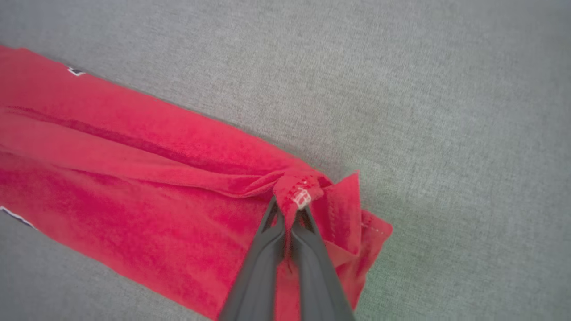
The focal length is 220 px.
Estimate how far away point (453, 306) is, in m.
0.14
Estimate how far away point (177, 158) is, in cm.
15.2
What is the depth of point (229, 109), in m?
0.17
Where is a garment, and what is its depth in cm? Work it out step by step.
Position in the image: (141, 182)
Opposite edges: (141, 283), (204, 117)
Apparent span = √((204 − 141)² + (283 − 117)²) = 178 px
Physical span ≈ 12.1 cm
Distance from the camera = focal length × physical span ÷ apparent span = 220 × 12.1 ÷ 178 = 15.0 cm
